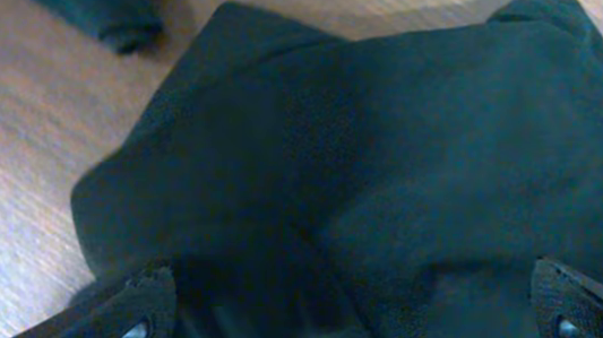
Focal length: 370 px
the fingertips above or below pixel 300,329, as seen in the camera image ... above
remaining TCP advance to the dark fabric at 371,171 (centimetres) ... 9
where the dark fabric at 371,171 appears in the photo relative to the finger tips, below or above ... above
